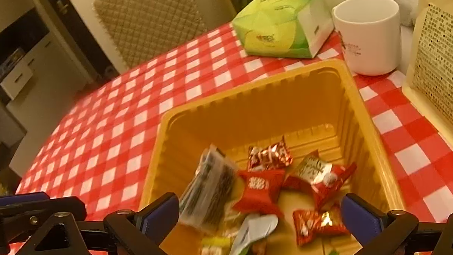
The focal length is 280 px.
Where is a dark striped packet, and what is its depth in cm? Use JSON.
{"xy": [208, 189], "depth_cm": 27.0}
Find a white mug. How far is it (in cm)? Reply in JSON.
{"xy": [369, 33], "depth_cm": 29.3}
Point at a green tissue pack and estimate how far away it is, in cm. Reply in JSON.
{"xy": [280, 22], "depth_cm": 39.1}
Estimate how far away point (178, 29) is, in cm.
116.5
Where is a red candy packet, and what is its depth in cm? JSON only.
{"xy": [259, 189], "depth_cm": 25.3}
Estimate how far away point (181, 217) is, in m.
0.249
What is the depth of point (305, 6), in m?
0.382
